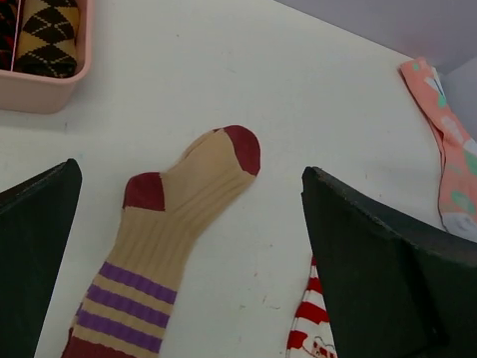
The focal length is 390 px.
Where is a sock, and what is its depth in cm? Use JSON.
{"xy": [45, 52], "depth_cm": 35.6}
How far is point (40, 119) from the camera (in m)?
0.394
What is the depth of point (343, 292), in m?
0.105
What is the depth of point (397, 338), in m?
0.076
